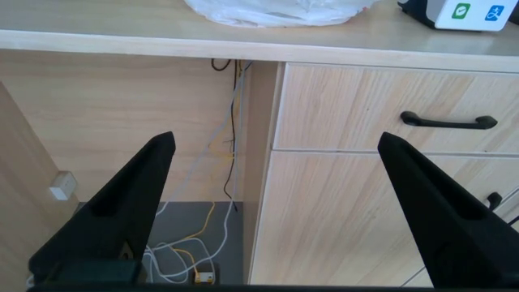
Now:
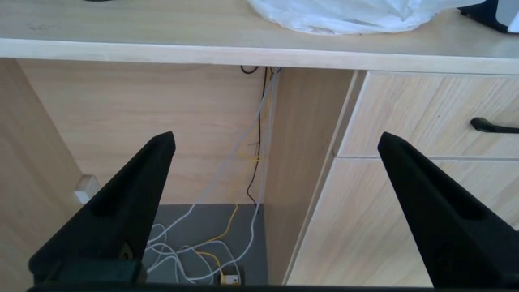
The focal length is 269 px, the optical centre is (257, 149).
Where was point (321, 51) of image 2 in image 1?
[236, 42]
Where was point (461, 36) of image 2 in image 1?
[389, 30]
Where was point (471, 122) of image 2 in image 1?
[401, 116]
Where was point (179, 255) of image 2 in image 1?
[155, 252]
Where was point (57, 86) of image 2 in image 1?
[27, 81]
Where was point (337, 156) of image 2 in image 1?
[273, 149]
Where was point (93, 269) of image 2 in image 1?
on the gripper
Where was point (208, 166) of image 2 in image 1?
[185, 163]
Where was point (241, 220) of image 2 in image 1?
[219, 218]
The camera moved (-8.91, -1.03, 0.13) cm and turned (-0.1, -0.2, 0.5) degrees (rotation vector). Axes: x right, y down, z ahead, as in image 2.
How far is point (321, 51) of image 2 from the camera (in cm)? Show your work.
In image 1: (236, 42)
Lens distortion: small
With the camera's turn undone = (236, 42) rotated by (0.1, 0.2, -0.5) degrees = (236, 42)
Parallax in x = 236 - 321 = -85 px
Pixels from centre = 236 - 257 = -21 px
Depth = (focal length × move right - pixels from centre × move ahead) / parallax = (269 × (-8.91) - (-21) × 0.13) / (-85) = (-2396.79 - (-2.73)) / (-85) = -2394.06 / (-85) = 28.2 cm
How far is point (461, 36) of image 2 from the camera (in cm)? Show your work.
In image 1: (389, 30)
Lens distortion: small
With the camera's turn undone = (389, 30) rotated by (0.1, 0.2, -0.5) degrees = (389, 28)
Parallax in x = 389 - 461 = -72 px
Pixels from centre = 389 - 257 = 132 px
Depth = (focal length × move right - pixels from centre × move ahead) / parallax = (269 × (-8.91) - 132 × 0.13) / (-72) = (-2396.79 - 17.16) / (-72) = -2413.95 / (-72) = 33.5 cm
